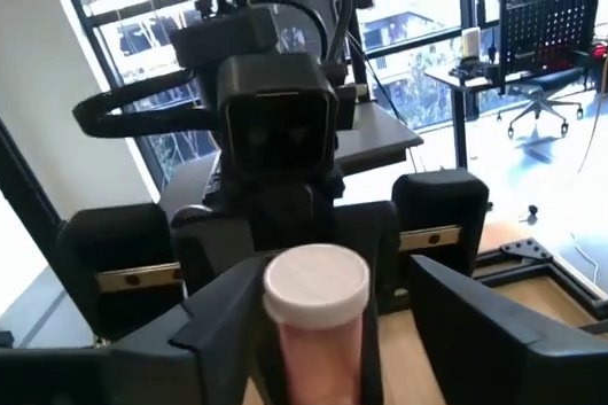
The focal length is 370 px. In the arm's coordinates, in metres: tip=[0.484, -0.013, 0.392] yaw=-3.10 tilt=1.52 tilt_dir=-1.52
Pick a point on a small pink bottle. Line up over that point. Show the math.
Small pink bottle: pixel (317, 274)
Where the gripper would land: (341, 270)
Gap right in the picture ≈ -0.006 m
Gap up in the picture ≈ -0.010 m
Picture right, in the arm's axes = (cos(yaw), sin(yaw)) = (cos(-3.10), sin(-3.10)) = (-0.999, -0.042)
Picture up, in the arm's axes = (-sin(yaw), cos(yaw)) = (0.042, -0.999)
Move = gap right × picture right + gap up × picture up = -0.006 × (-0.999, -0.042) + (-0.010) × (0.042, -0.999) = (0.006, 0.010) m
Goal = tip + move = (0.484, -0.013) + (0.006, 0.010) = (0.490, -0.003) m
Length of the move = √(0.006² + 0.010²) = 0.012 m
Lined up before moving (within 0.02 m)? 0.012 < 0.02, so yes
